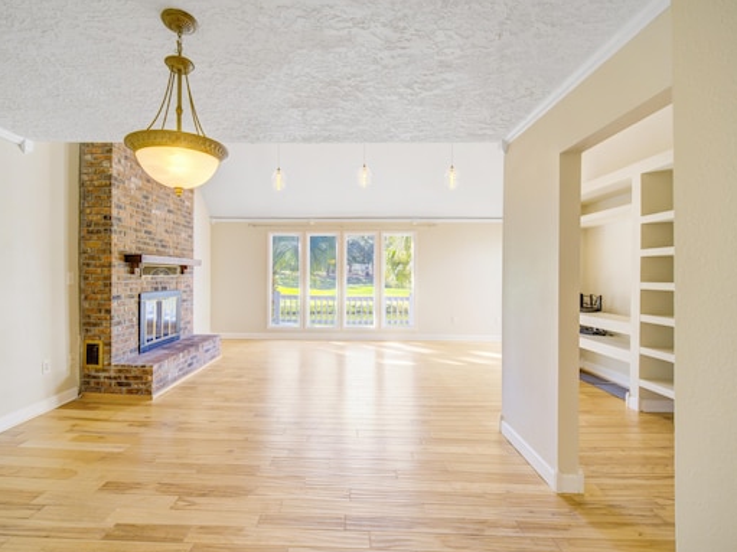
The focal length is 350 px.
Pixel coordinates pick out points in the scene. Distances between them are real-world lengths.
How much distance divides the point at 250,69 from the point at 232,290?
5539 millimetres

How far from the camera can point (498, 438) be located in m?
2.84

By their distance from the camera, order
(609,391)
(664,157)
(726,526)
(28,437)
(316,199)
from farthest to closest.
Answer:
(316,199) → (609,391) → (664,157) → (28,437) → (726,526)

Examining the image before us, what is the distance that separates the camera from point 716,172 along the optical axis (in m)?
0.77

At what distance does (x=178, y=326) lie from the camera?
4797 mm

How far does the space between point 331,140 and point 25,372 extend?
323cm

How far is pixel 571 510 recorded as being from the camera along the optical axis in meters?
2.02

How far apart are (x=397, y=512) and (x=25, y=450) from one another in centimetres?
259

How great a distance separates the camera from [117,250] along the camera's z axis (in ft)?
11.4

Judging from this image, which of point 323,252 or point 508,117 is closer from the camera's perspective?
point 508,117

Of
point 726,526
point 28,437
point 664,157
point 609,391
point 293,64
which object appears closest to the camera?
point 726,526

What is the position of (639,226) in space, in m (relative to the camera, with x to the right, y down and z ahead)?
(2.56, -0.47, 3.62)

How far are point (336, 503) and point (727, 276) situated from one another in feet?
6.40

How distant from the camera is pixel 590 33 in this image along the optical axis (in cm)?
168

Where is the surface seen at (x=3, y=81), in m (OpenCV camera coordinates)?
(-2.13, -1.13, 1.90)

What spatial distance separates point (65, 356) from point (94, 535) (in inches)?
90.1

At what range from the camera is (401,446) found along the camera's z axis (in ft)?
8.68

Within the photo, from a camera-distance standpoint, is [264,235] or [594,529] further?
[264,235]

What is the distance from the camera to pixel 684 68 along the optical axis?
84 centimetres

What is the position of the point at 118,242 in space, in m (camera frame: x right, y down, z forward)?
(-2.63, -0.35, 3.50)

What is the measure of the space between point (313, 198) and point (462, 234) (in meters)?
2.95

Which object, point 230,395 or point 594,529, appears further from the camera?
point 230,395

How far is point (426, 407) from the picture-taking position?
3.44 metres
